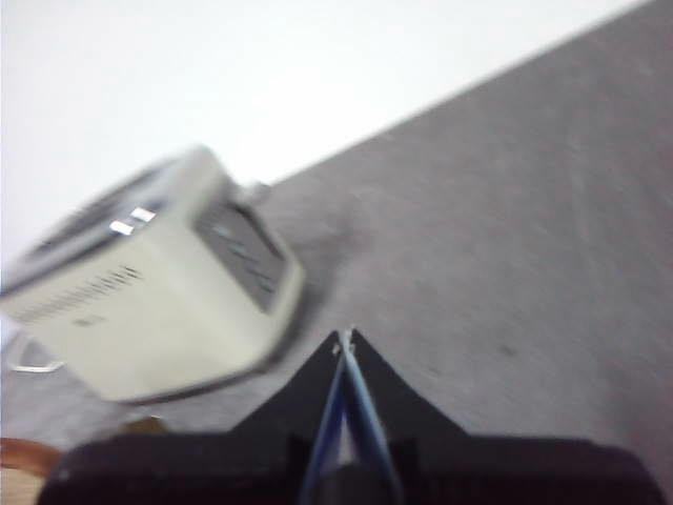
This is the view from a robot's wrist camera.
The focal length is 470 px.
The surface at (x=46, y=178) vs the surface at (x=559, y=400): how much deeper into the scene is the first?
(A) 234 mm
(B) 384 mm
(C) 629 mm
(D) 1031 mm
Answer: C
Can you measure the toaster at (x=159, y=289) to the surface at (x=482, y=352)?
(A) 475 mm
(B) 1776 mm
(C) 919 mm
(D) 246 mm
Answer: D
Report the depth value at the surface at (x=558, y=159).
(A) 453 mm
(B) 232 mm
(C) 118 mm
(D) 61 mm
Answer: A
